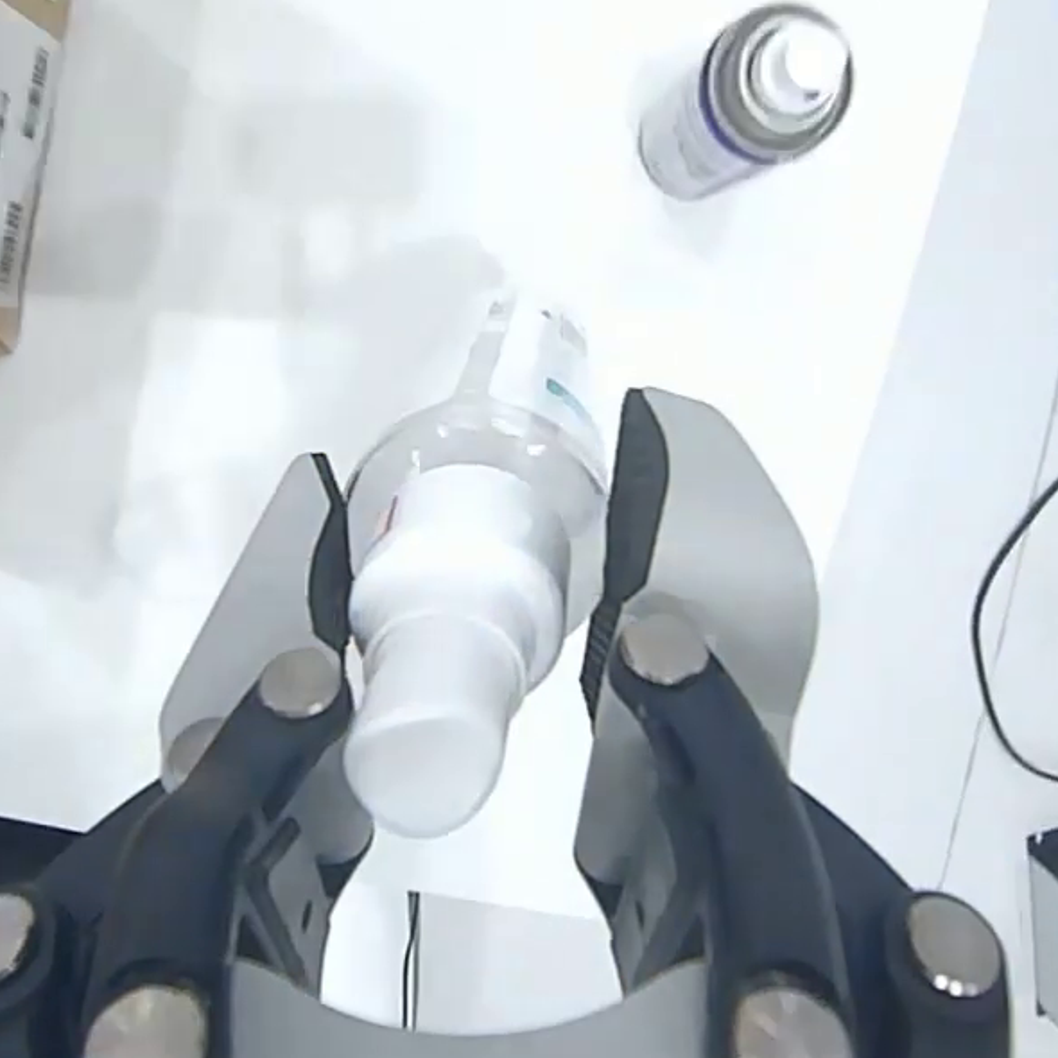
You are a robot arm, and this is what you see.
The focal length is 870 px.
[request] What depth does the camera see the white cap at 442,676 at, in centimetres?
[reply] About 8.6 centimetres.
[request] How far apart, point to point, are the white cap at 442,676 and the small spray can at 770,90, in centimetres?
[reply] About 21.3 centimetres.
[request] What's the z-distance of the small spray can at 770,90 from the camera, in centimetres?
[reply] About 24.4 centimetres.
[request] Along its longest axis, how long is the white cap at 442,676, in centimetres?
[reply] About 2.2 centimetres.
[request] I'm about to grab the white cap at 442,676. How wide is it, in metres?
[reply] About 0.015 metres.
